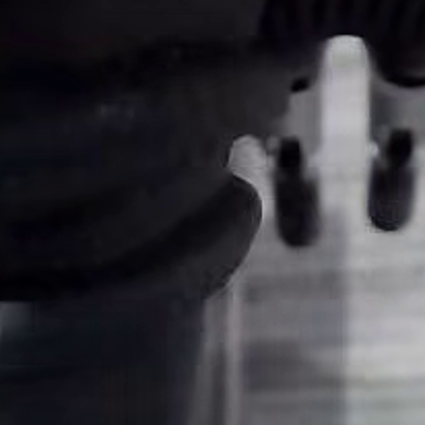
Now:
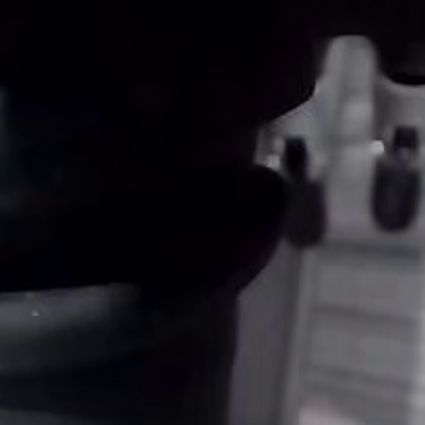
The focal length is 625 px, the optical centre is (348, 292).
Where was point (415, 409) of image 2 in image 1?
out of view
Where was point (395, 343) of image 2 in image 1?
out of view
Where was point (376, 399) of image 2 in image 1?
out of view
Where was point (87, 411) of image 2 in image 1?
on the gripper
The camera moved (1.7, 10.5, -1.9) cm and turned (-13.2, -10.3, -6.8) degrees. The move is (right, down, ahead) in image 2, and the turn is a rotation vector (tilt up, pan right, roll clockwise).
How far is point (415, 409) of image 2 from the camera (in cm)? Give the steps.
In image 1: out of view, so can't triangulate
Depth by eye ≈ 66.6 cm
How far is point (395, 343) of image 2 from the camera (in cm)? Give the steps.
In image 1: out of view, so can't triangulate
Depth by eye ≈ 67.9 cm
